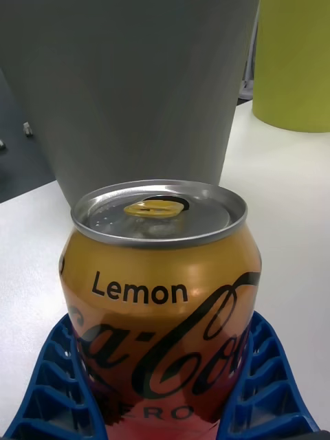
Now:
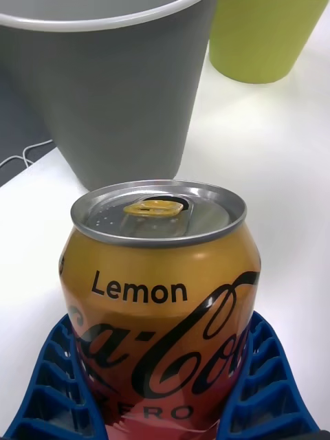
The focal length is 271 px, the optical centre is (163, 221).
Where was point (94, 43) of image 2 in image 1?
out of view
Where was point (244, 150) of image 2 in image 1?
[305, 194]
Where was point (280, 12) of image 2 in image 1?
out of view
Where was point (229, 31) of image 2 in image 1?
[277, 71]
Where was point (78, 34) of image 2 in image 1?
out of view
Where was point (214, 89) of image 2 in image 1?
[259, 135]
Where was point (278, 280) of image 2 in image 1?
out of view
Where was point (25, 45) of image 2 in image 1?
out of view
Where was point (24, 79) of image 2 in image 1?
out of view
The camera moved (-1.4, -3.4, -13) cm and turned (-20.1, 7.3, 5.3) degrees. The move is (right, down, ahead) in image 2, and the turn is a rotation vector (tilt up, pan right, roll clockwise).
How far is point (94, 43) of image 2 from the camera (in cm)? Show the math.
Match in image 1: out of view, so can't triangulate
Estimated depth ≈ 15.7 cm
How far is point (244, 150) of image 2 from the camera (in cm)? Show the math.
Match in image 1: (305, 194)
Lens distortion: small
With the camera's turn undone = (305, 194) rotated by (20.1, -7.3, -5.3) degrees = (268, 82)
Parallax in y = 82 − 150 = -68 px
Pixels from centre = 82 − 221 = -139 px
Depth = (focal length × move down − pixels from centre × move ahead) ÷ parallax = (271 × (-3.4) − (-139) × (-13)) ÷ (-68) = (-921.4 − 1807) ÷ (-68) = -2728.4 ÷ (-68) = 40.1 cm
